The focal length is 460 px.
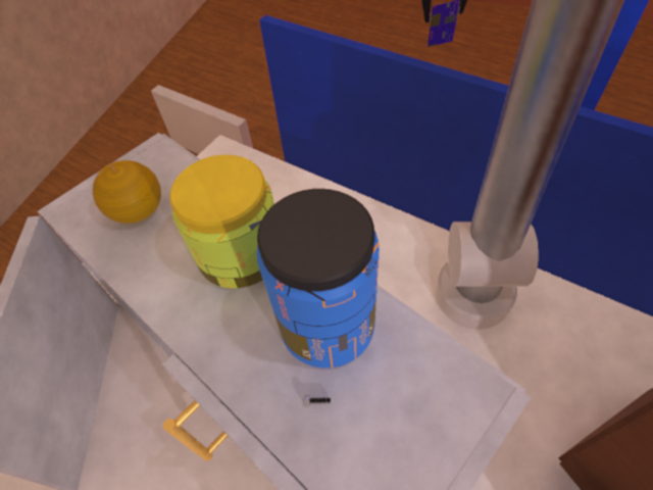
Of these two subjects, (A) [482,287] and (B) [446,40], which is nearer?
(A) [482,287]

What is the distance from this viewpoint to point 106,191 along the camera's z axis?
46.8cm

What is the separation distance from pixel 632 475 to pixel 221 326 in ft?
1.340

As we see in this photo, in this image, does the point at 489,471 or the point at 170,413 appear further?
the point at 170,413

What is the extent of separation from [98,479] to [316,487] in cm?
36.1

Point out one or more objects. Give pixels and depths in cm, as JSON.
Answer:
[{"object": "jar", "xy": [222, 216], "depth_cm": 37.9}, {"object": "card", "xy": [443, 22], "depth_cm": 89.8}]

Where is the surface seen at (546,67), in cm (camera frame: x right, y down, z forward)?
(17.6, -14.1, 37.1)

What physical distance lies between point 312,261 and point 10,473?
40.8 cm

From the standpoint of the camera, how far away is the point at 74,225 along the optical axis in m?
0.519

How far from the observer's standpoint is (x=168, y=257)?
48.5cm

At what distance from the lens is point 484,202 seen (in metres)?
0.511

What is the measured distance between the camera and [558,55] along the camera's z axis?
360 mm

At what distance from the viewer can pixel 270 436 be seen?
1.232 ft

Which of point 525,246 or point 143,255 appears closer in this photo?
point 143,255

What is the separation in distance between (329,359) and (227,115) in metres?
1.743

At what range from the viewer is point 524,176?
453 mm

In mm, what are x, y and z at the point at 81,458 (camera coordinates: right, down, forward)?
(-302, 263, 571)

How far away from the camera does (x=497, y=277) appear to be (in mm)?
566
